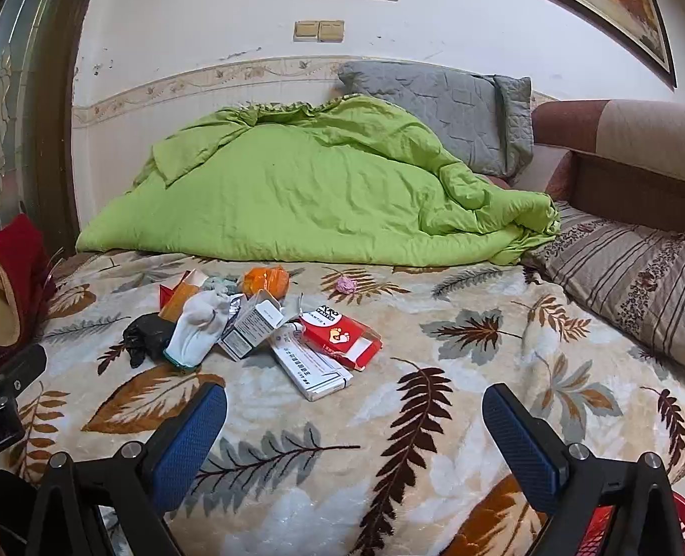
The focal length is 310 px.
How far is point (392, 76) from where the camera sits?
0.787 metres

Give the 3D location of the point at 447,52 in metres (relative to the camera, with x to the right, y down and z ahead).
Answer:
(0.369, -0.834, 0.851)

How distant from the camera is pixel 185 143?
0.714 metres

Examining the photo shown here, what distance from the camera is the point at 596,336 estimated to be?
1.194 feet

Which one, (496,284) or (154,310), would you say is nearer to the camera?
(154,310)

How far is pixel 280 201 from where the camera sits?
2.272ft

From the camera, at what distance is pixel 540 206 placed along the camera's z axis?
572 mm

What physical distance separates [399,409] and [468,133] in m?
0.888

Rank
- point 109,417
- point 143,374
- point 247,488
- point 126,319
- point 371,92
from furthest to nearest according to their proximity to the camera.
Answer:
1. point 371,92
2. point 126,319
3. point 143,374
4. point 109,417
5. point 247,488

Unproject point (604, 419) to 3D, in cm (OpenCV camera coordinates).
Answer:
(28.3, 15.0, 21.4)

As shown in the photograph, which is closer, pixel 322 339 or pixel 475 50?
pixel 322 339

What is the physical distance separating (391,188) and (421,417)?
59.5 cm

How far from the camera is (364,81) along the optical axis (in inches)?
31.18

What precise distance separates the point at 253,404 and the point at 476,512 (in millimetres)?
220

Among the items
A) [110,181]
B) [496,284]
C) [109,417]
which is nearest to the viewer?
[109,417]

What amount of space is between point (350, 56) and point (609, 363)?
1101mm

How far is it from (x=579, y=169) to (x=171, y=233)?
116.9 centimetres

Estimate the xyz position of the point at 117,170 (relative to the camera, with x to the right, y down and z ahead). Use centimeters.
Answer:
(-91.3, -44.8, 94.1)

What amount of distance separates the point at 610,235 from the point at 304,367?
731 mm

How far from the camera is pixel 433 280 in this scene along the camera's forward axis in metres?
0.563

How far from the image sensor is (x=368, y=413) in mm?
263

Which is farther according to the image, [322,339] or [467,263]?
[467,263]

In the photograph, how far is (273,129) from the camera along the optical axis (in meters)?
0.797
